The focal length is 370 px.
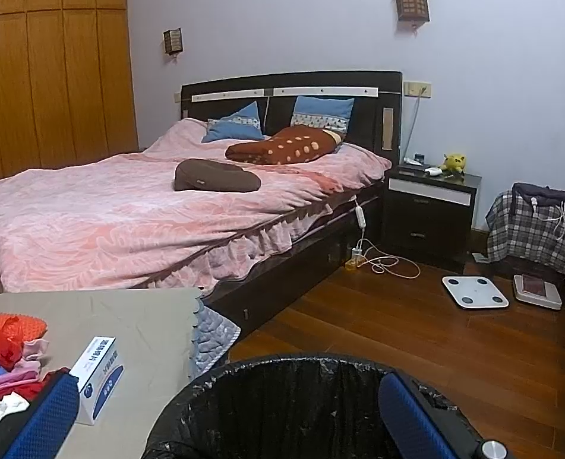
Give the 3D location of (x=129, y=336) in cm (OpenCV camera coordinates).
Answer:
(-22.4, 15.6, 48.5)

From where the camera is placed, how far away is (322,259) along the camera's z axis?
64.11 inches

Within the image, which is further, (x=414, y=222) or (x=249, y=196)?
(x=414, y=222)

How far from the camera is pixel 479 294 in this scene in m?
1.512

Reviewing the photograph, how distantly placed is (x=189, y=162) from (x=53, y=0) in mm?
2800

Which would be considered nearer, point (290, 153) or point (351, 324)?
point (351, 324)

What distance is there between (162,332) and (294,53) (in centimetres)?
231.2

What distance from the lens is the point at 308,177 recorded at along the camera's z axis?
151.2 cm

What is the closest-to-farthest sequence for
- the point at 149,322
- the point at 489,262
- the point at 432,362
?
1. the point at 149,322
2. the point at 432,362
3. the point at 489,262

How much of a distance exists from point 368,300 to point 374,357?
37.6 cm

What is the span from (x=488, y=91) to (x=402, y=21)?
639 mm

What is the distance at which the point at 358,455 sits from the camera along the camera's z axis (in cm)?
38.7

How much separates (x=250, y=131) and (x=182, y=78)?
1130 millimetres

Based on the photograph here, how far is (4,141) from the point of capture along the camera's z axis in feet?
7.950

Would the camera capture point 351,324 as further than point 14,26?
No

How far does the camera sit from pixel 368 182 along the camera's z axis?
6.103ft

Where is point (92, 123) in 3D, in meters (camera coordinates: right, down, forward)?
(-1.814, -1.099, 3.139)

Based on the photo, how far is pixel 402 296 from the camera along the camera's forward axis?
1548mm

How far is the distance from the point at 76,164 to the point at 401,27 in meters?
3.010

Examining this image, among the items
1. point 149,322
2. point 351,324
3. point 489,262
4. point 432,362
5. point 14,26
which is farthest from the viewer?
point 14,26

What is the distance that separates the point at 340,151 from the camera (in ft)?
6.559

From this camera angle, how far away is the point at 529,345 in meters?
1.160

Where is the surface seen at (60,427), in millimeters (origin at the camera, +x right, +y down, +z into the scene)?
(-68, 61, 85)
